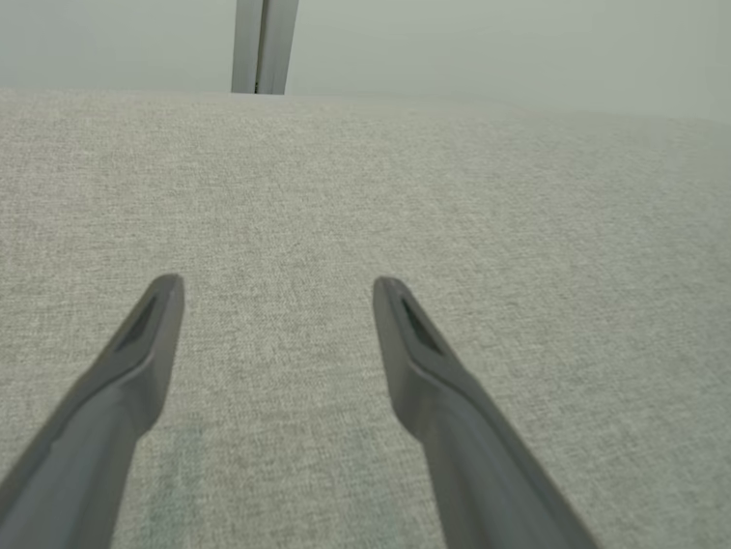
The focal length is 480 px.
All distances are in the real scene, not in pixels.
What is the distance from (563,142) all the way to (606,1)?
0.508 metres

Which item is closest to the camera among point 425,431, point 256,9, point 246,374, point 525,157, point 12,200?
point 425,431

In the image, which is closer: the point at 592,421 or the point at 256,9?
the point at 592,421

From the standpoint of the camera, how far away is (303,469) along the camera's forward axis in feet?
0.416

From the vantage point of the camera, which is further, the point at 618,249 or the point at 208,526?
the point at 618,249

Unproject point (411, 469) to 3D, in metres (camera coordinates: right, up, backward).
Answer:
(0.012, -0.054, -0.137)

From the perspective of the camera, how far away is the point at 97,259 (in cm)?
15.8

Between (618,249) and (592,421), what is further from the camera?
(618,249)

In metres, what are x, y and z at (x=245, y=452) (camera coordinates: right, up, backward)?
(-0.032, -0.049, -0.125)

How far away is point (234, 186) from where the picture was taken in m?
0.213

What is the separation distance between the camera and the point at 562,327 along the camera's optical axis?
0.649 feet

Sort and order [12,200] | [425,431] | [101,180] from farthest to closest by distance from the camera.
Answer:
[101,180] > [12,200] > [425,431]

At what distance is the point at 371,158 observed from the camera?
26.7 cm

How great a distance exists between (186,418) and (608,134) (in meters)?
0.392

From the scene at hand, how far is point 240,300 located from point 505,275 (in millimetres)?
113

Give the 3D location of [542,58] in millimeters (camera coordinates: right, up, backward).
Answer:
(257, 321, -751)

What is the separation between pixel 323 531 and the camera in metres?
0.118

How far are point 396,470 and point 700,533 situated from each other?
0.294 ft

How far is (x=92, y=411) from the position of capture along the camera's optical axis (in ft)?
0.211

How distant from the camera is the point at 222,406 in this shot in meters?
0.132

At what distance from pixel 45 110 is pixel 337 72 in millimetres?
472

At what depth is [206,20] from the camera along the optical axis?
0.533m

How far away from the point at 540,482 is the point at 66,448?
65 millimetres
